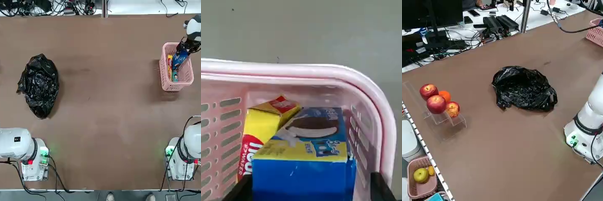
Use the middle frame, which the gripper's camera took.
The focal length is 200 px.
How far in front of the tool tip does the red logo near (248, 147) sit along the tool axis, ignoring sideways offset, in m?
0.054 m.

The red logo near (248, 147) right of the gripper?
No.

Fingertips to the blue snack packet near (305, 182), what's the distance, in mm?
36 mm.

